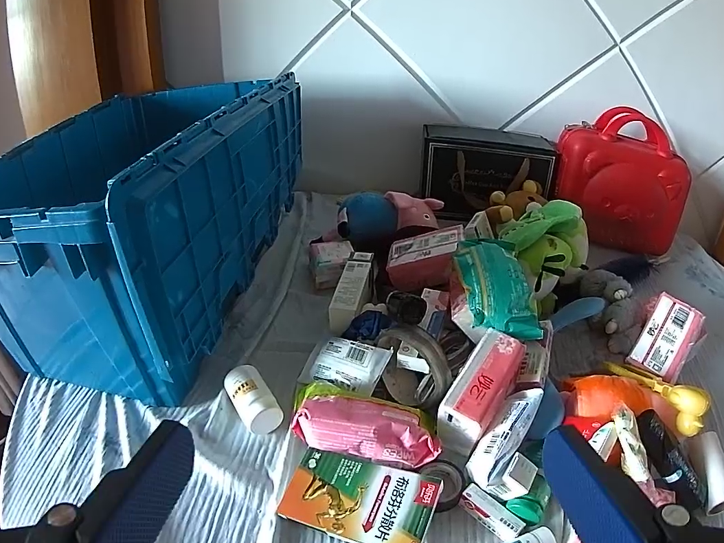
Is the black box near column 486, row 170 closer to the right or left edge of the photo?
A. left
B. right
B.
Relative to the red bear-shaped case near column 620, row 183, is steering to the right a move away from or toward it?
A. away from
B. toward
B.
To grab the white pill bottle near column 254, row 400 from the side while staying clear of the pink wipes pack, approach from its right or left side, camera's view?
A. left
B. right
A.
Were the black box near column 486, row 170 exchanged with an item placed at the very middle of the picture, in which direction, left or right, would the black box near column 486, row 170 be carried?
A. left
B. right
A.
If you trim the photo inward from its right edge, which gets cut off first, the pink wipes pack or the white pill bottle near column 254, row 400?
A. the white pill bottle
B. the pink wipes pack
B.
